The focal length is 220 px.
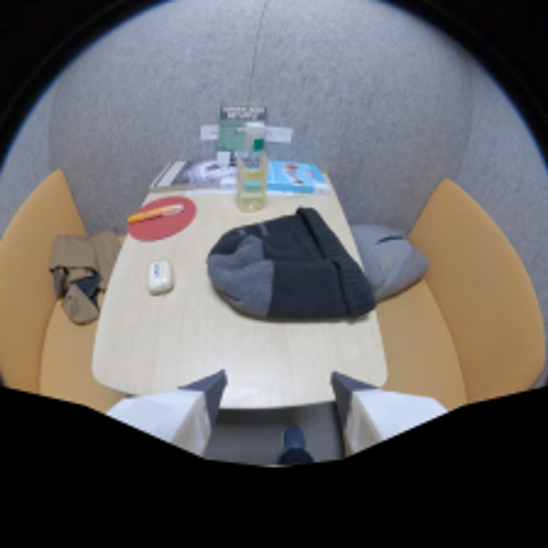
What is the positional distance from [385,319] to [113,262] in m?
0.999

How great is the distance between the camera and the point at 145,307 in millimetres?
288

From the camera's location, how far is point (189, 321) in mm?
284

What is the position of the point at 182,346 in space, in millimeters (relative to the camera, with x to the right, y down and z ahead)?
(-124, 96, 259)

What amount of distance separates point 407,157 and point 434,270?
0.494 meters

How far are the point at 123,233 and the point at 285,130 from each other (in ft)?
2.688

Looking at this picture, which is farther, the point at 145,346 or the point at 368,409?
the point at 145,346

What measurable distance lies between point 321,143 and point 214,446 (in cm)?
126.8

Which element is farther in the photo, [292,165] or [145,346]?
[292,165]

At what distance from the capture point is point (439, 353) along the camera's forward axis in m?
0.564

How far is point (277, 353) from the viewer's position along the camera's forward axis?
0.271 metres

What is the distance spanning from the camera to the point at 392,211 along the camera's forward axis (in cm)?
82.6

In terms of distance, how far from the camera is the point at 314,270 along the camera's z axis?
0.314 meters

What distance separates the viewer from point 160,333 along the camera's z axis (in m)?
0.265

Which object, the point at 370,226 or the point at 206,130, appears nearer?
the point at 206,130

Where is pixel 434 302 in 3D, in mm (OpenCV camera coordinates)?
(687, 115, 722)

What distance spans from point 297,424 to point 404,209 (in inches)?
43.35

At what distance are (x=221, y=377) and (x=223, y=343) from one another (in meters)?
0.163

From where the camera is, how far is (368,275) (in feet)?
2.119

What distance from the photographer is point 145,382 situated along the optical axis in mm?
215

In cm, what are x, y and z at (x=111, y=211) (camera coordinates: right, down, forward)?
(-71.5, -28.1, 70.1)

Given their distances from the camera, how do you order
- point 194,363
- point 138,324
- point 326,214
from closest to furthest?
point 194,363 < point 138,324 < point 326,214

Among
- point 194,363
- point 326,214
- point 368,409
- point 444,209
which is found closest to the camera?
point 368,409
